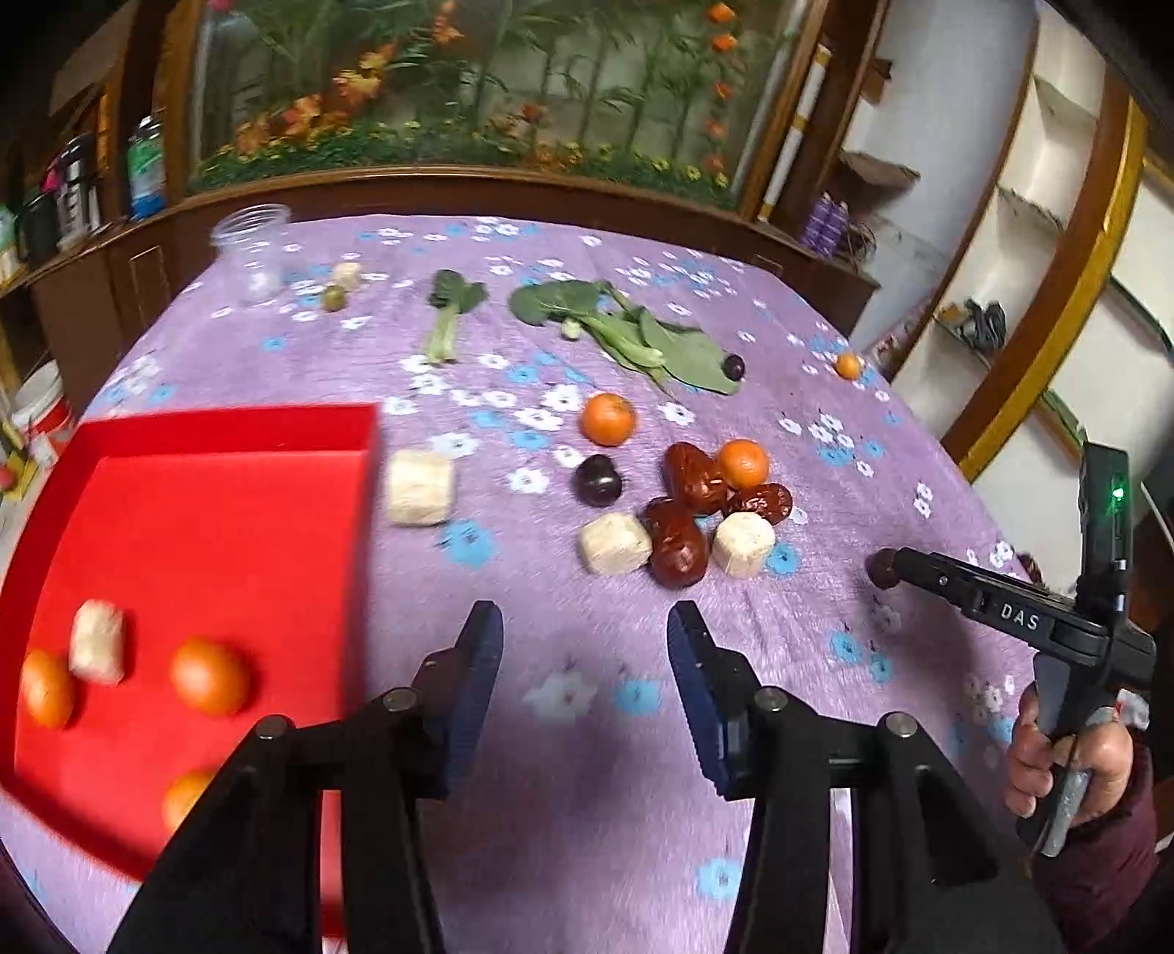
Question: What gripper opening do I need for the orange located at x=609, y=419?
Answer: Just about 3.2 cm.

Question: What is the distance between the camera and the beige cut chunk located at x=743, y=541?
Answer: It's roughly 22.1 cm from the lens.

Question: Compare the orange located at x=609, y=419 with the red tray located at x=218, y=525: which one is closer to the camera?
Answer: That's the red tray.

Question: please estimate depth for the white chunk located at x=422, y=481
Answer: The white chunk located at x=422, y=481 sits about 19.3 cm away.

